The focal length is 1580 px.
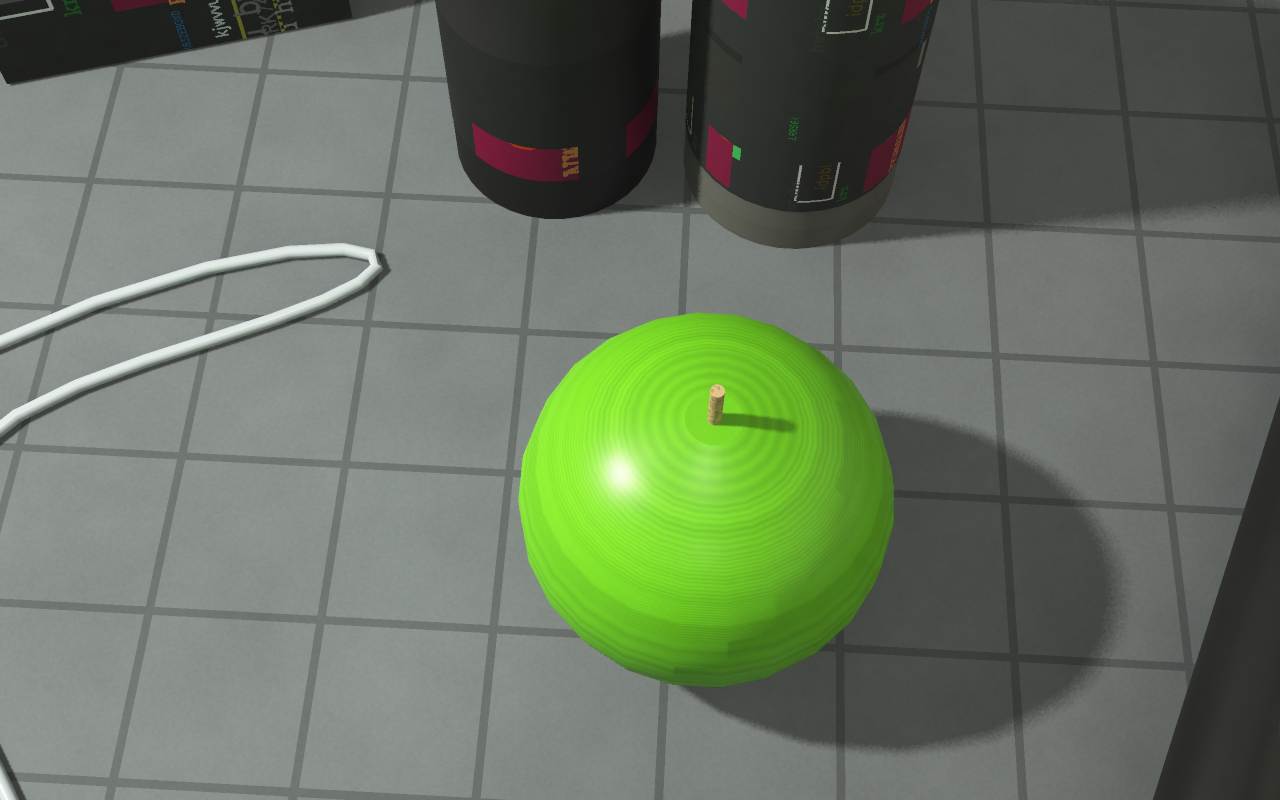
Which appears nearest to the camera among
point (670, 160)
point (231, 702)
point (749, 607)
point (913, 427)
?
point (749, 607)

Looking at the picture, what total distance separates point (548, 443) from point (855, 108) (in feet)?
0.328

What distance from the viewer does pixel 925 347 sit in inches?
14.11

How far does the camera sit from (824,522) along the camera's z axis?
27.5 centimetres

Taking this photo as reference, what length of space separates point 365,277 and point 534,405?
0.051m

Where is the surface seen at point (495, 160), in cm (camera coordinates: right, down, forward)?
(-3.3, -5.4, 36.0)

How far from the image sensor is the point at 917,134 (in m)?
0.387

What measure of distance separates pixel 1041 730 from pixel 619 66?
16.2 cm

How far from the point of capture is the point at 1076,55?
0.399 m

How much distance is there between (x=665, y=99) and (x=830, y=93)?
0.257 ft

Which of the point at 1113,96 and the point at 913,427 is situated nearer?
the point at 913,427

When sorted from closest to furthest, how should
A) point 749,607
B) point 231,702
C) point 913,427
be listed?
point 749,607 → point 231,702 → point 913,427

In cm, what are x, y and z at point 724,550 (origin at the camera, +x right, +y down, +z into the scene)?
(1.4, 2.6, 27.0)

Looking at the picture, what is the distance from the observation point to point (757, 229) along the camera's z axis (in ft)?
1.202

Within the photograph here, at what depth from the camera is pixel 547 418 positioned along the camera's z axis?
292 millimetres

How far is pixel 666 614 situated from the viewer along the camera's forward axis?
10.82 inches

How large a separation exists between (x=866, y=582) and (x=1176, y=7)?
0.203m

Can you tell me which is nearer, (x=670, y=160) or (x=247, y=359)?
(x=247, y=359)

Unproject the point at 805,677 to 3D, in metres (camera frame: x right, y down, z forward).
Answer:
(0.034, 0.056, 0.321)

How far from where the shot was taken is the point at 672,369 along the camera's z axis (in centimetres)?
28.1

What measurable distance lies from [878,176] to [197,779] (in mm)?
194

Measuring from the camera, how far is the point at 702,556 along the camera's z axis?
0.270 meters
